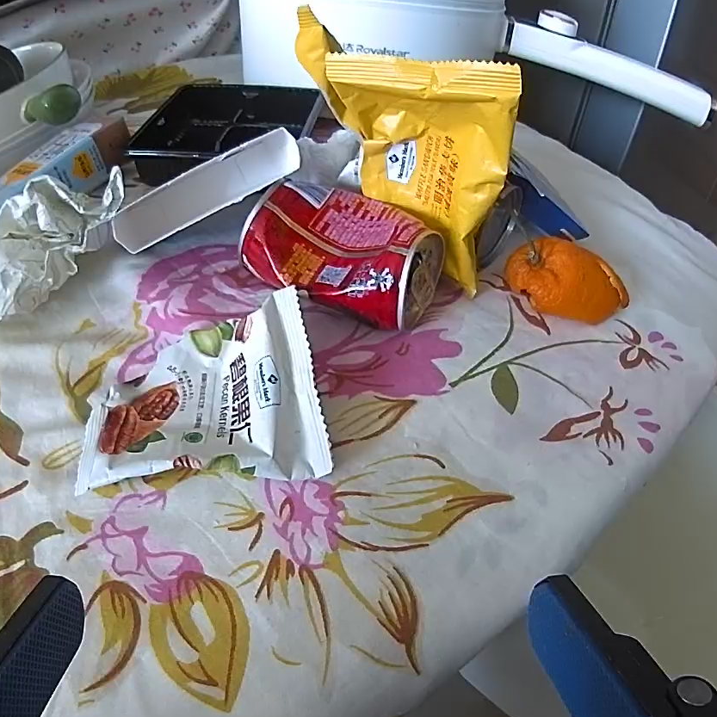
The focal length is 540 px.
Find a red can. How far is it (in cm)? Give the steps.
Pixel: (341, 253)
Opposite edges: (252, 213), (435, 288)
Apparent size = √((435 - 252)² + (288 - 213)²) = 198 px
True size ≈ 9.1 cm
Depth = focal length · true size / apparent size = 540 · 9.1 / 198 = 24.8 cm
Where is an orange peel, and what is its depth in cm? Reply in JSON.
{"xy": [569, 279], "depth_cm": 23.8}
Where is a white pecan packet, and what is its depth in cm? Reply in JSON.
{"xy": [207, 399], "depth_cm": 22.1}
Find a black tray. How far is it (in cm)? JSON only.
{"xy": [225, 128], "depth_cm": 32.0}
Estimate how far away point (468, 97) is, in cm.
16.4
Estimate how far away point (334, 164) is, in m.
0.265
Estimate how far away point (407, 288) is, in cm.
22.6
